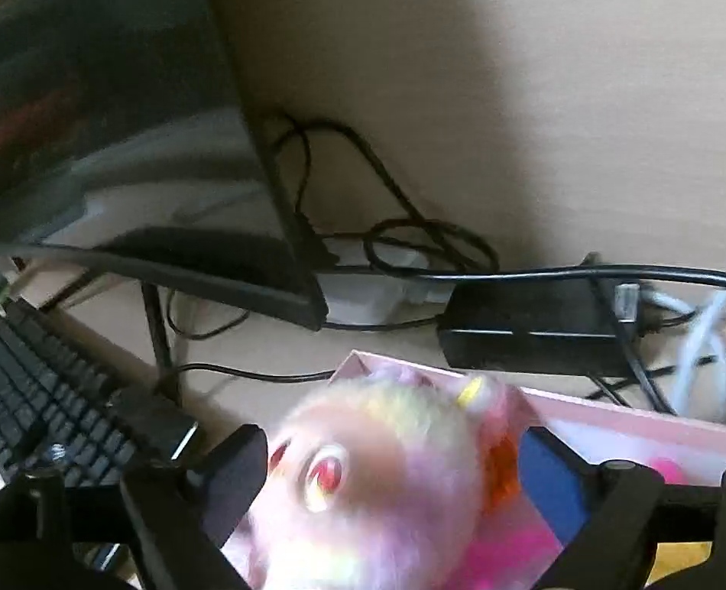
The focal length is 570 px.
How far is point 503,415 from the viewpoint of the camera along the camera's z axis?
224mm

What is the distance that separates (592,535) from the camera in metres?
0.070

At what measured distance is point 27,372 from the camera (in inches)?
17.54

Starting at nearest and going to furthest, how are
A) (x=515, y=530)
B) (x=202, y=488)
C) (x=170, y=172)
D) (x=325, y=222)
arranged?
(x=202, y=488) → (x=515, y=530) → (x=170, y=172) → (x=325, y=222)

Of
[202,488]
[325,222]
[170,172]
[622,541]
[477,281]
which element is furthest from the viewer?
[325,222]

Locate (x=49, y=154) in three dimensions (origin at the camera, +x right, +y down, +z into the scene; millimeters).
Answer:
(-221, -98, 348)

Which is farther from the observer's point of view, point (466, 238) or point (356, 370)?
point (466, 238)

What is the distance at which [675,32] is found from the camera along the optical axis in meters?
0.198

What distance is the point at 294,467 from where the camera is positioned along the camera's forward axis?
189 millimetres

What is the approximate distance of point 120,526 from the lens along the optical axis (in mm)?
86

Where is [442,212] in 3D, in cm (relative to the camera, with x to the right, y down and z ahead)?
(5.1, -5.3, 36.0)

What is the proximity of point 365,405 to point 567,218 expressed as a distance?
0.172 m

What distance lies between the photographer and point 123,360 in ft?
1.523

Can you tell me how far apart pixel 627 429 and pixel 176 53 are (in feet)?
0.777

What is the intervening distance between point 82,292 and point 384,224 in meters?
0.389

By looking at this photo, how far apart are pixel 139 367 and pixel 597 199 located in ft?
1.212

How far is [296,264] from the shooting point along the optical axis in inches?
9.88

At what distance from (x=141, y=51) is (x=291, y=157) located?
18.8 centimetres

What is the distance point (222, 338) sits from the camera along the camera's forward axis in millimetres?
448

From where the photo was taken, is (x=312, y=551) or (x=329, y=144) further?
(x=329, y=144)

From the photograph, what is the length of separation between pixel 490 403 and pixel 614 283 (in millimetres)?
109

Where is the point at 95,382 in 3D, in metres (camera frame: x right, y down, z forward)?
(-0.196, 0.063, 0.382)
